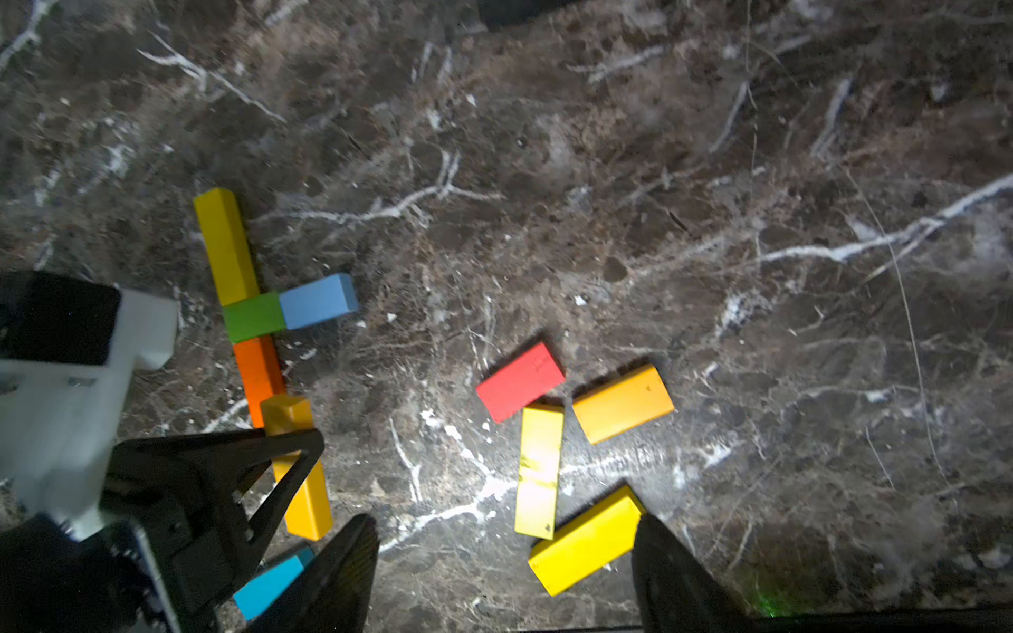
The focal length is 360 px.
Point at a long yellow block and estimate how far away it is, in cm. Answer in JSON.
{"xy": [596, 537], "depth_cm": 25.1}
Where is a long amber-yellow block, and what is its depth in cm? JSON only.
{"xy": [543, 418], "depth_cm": 25.3}
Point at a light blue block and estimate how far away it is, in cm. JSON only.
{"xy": [318, 301], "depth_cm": 28.3}
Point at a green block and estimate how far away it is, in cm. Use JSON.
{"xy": [255, 317], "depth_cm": 29.8}
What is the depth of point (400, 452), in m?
0.296
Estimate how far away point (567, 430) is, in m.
0.264
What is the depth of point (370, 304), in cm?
29.0
